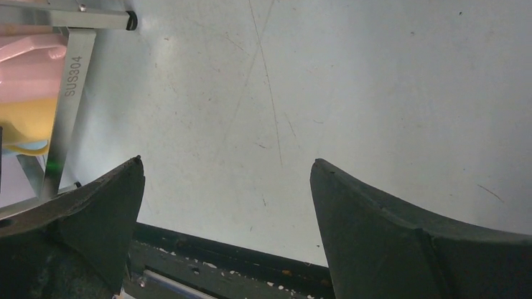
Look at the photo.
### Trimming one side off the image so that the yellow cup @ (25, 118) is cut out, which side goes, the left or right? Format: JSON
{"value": "left"}

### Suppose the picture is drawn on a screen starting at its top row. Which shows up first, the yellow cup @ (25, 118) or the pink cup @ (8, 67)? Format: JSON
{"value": "the pink cup"}

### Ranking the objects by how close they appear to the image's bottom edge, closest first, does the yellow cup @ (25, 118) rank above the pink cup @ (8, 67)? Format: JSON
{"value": "yes"}

